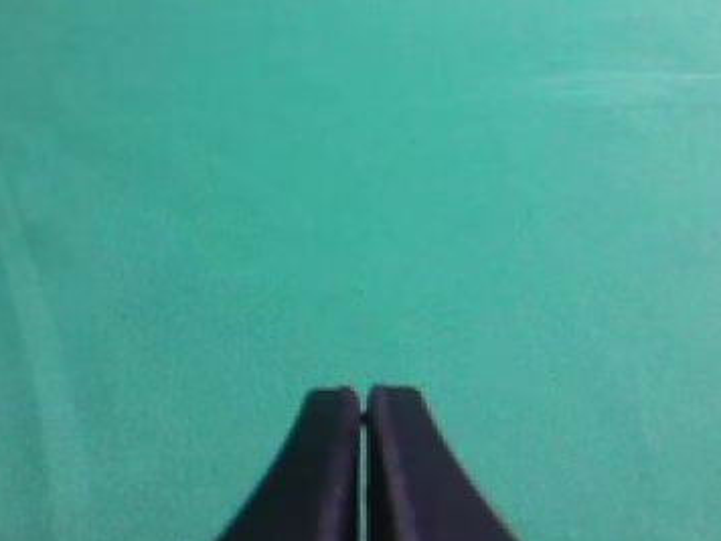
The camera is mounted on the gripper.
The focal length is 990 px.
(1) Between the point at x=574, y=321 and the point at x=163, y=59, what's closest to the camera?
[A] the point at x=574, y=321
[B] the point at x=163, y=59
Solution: A
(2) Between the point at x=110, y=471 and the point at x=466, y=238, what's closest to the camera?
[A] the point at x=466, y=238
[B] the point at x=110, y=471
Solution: B
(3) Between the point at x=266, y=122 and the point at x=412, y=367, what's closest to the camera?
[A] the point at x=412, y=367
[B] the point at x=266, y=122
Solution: A
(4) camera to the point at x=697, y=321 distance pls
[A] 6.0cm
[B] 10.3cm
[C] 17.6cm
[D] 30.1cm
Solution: D
